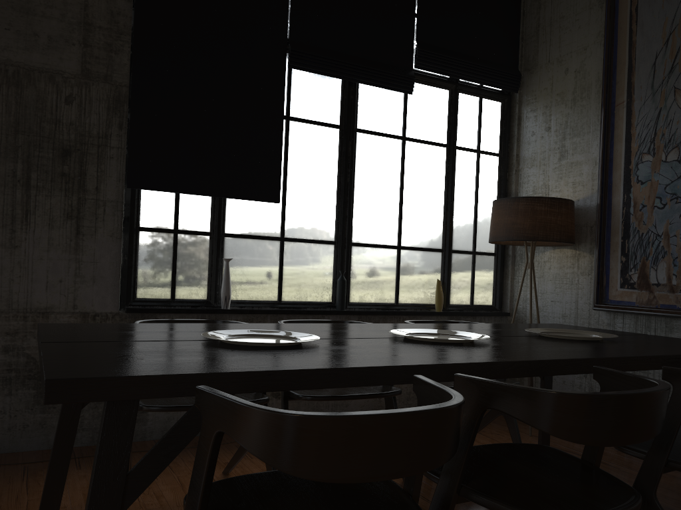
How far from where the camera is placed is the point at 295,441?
137 centimetres

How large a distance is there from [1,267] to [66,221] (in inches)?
20.3

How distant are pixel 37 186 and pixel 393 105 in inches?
123

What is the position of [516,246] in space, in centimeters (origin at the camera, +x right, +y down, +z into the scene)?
(182, -29, 610)

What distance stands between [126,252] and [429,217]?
111 inches

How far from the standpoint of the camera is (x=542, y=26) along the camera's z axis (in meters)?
5.91

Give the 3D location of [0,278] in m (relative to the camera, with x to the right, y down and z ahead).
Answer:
(-2.29, 0.03, 3.97)

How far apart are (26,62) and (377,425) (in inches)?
153

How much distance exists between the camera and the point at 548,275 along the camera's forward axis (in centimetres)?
571

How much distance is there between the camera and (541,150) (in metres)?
5.86

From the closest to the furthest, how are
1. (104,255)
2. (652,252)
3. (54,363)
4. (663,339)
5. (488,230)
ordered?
(54,363)
(663,339)
(104,255)
(652,252)
(488,230)

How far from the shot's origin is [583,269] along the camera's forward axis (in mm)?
5352

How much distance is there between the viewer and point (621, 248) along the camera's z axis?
495cm

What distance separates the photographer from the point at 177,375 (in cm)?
174

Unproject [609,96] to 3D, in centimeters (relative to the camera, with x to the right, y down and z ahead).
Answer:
(232, -153, 508)

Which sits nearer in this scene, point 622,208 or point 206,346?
point 206,346

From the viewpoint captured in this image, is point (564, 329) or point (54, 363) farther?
point (564, 329)

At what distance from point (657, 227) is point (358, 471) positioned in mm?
4176

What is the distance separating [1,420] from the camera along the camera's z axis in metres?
3.99

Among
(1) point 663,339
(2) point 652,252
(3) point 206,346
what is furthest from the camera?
(2) point 652,252

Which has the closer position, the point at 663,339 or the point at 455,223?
the point at 663,339

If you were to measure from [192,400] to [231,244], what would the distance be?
187cm

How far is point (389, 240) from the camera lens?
18.1 feet
